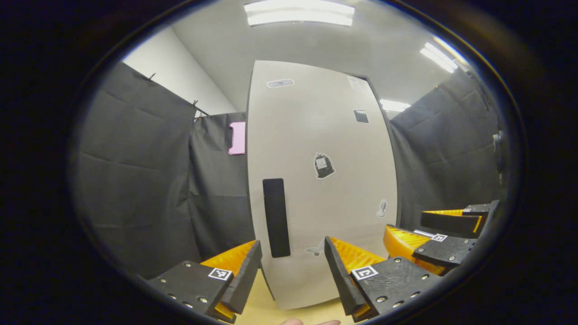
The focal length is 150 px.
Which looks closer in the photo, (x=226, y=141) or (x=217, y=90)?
(x=226, y=141)

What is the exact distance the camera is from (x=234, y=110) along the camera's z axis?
2576 mm

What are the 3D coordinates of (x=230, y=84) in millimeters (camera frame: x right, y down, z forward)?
(-1007, -1564, 1945)

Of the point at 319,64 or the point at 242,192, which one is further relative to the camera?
the point at 319,64

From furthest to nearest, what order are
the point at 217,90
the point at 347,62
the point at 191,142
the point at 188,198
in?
the point at 217,90 → the point at 347,62 → the point at 191,142 → the point at 188,198

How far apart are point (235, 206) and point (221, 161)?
14.86 inches

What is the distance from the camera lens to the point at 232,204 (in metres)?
0.88

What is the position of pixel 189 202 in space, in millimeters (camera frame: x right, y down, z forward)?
(-709, 303, 821)

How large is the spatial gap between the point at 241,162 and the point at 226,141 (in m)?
0.25

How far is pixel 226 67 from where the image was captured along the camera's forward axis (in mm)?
1539

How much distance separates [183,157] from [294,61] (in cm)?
196.2

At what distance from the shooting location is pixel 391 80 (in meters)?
1.65

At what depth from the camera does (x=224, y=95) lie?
2.19 metres

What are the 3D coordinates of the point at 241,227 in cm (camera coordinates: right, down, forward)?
(-31.4, 46.8, 83.7)

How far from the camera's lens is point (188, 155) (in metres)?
0.93

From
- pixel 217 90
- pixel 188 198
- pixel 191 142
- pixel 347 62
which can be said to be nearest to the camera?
pixel 188 198

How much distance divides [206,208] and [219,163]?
383 millimetres

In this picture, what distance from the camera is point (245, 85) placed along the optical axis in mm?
2025

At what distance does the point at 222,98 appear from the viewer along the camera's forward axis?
2.11m

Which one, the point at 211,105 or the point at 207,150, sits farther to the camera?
the point at 211,105

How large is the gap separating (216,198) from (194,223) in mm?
287

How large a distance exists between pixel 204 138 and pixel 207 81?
1.49m

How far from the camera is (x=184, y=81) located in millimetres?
1124
